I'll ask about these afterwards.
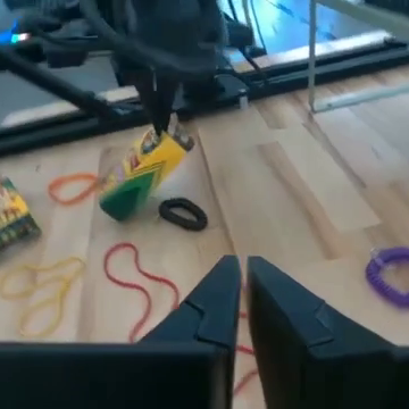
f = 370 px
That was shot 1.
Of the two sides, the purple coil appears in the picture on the right.
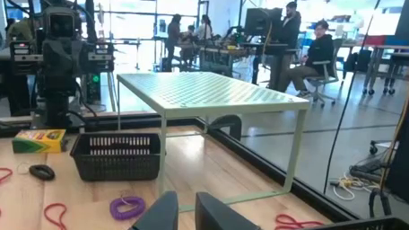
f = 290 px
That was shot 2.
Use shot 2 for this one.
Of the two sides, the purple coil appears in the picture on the left.
